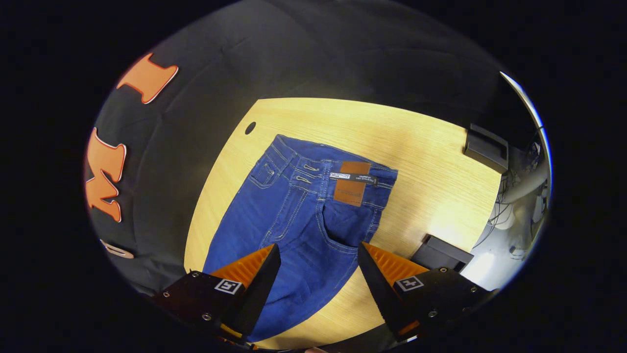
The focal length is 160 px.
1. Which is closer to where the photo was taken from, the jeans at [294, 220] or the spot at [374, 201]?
The spot at [374, 201]
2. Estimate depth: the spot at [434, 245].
5.5 inches
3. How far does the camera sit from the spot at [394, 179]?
7.1 inches
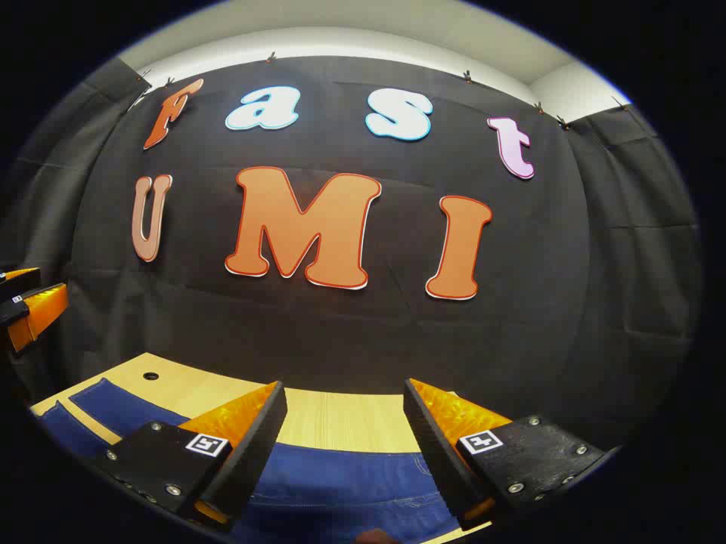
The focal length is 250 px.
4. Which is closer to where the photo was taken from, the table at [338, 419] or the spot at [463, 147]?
The table at [338, 419]
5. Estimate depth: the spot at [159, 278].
21.2 inches
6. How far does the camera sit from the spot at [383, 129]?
22.6 inches
